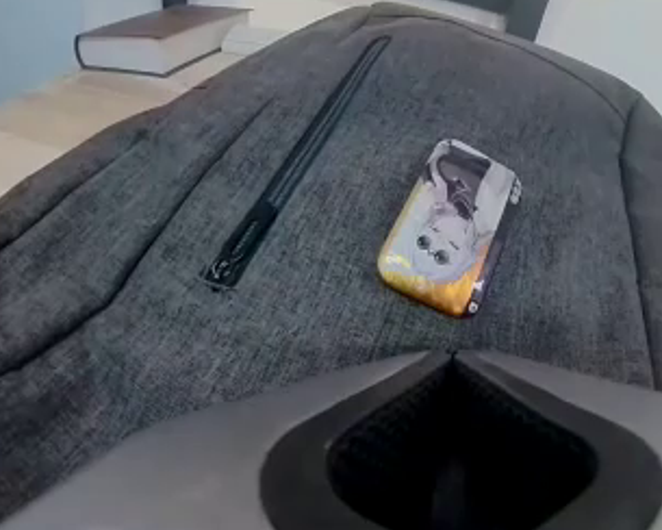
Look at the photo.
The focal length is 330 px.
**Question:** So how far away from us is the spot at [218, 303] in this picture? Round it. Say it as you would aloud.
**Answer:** thirteen centimetres

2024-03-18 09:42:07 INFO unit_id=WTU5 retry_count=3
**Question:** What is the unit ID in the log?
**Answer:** The unit ID is WTU5.

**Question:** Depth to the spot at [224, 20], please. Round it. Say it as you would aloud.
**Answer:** thirty-nine centimetres

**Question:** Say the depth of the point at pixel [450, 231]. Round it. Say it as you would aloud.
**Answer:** twelve centimetres

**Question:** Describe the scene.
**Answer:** A dark grey fabric bag with a black zip fills most of the view, and a small rounded rectangular item printed with a cartoon character lies on it. A thick book rests on a light wooden surface behind it at the upper left. Part of a grey and black gripper shows along the bottom edge.

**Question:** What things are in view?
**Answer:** A bag, a badge-like item with a cartoon character, a book, and part of a gripper.

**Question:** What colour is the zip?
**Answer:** The zip is black.

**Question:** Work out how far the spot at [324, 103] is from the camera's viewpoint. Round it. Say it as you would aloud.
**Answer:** fifteen centimetres

